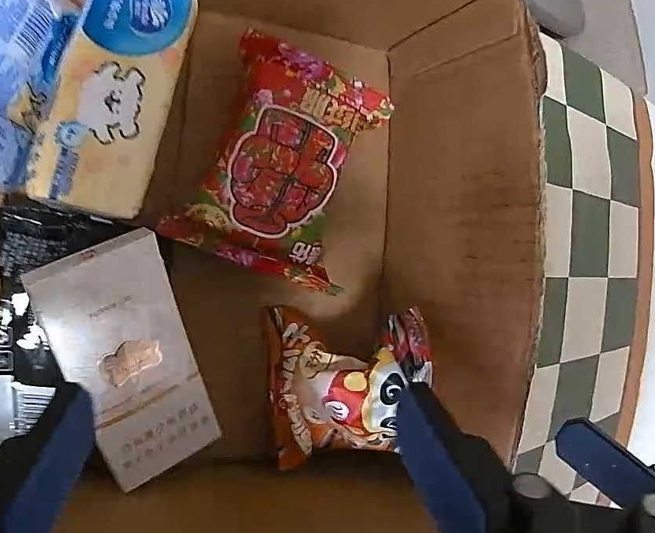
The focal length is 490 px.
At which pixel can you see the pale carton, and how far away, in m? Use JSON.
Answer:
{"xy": [125, 352], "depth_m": 0.178}

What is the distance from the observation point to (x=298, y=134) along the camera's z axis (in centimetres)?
21.7

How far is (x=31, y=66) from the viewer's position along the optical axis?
0.525ft

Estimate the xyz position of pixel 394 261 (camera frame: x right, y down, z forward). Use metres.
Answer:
(0.038, -0.003, 0.271)

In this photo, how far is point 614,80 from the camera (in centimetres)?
44.1

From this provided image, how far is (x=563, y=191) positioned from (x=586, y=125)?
0.085 metres

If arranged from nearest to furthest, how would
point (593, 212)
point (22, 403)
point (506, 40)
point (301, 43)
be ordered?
point (22, 403)
point (506, 40)
point (301, 43)
point (593, 212)

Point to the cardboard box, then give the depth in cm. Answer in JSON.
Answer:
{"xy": [468, 163], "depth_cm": 22.5}

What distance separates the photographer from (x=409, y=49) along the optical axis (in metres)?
0.257

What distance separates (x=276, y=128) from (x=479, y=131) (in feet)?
0.317

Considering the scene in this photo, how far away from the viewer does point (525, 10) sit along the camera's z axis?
0.186 meters

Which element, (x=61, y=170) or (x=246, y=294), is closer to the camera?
(x=61, y=170)

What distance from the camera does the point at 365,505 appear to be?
0.208 metres

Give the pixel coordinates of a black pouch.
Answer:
(26, 273)

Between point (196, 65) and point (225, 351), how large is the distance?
0.145 metres

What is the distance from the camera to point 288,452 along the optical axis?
0.750 ft

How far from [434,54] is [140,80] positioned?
160mm

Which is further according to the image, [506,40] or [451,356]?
[451,356]

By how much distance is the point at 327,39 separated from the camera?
10.11 inches

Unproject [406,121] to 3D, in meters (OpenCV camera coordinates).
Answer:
(0.046, -0.081, 0.264)
